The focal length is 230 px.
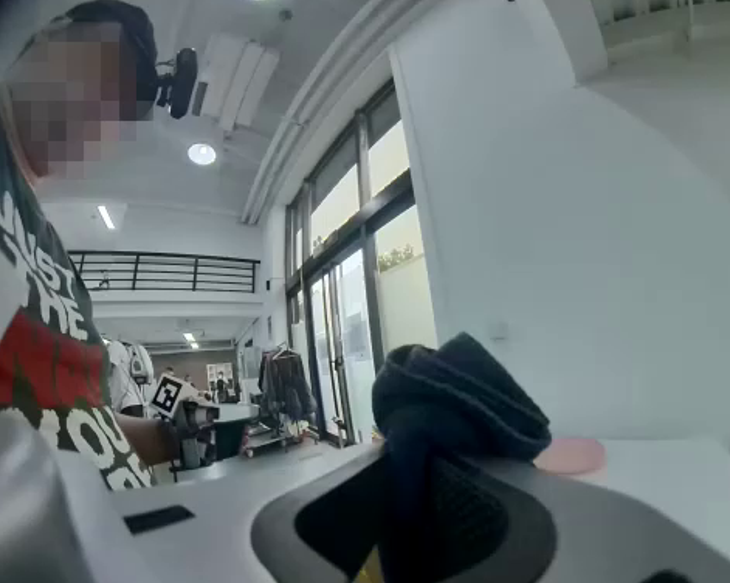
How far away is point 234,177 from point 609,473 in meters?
5.860

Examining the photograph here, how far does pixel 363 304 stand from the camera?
2336 mm

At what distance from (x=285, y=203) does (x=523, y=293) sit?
4.740 m

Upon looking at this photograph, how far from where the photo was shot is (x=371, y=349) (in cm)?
212.7

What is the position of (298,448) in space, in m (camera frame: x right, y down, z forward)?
(-0.930, 1.948, 2.572)

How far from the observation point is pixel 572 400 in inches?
25.25

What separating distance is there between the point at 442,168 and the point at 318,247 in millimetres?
2090

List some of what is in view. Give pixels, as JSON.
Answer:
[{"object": "bunched dark-blue cloth", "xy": [456, 394]}]

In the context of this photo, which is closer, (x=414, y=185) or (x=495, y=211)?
(x=495, y=211)

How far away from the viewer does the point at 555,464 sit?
455mm

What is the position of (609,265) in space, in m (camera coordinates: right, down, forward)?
(0.917, -0.140, 0.598)

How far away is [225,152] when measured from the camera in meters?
3.754

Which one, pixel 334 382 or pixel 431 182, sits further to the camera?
pixel 334 382

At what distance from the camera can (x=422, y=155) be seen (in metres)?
1.525

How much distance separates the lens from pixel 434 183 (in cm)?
140.4

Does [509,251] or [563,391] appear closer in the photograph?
[563,391]

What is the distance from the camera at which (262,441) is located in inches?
106.82

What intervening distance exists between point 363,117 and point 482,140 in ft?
7.998
